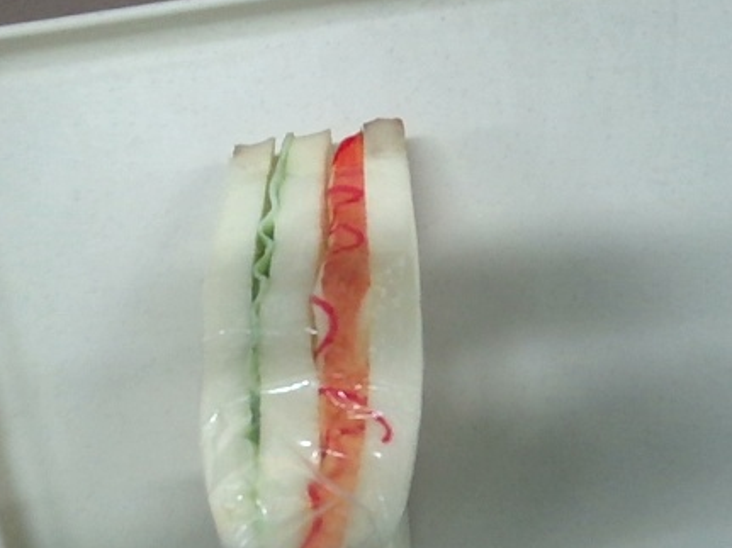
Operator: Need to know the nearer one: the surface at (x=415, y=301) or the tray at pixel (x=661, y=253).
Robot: The surface at (x=415, y=301)
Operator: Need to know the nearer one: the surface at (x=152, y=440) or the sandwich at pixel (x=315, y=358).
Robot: The sandwich at pixel (x=315, y=358)
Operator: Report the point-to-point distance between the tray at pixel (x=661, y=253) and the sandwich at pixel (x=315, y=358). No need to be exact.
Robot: Around 13 centimetres
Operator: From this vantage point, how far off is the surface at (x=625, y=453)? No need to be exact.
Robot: Around 22 centimetres
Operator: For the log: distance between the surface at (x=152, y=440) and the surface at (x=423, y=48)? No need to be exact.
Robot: Around 15 centimetres
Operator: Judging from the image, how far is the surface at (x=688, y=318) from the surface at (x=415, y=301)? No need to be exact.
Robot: Around 12 centimetres
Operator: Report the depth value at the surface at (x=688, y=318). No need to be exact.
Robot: Around 21 centimetres
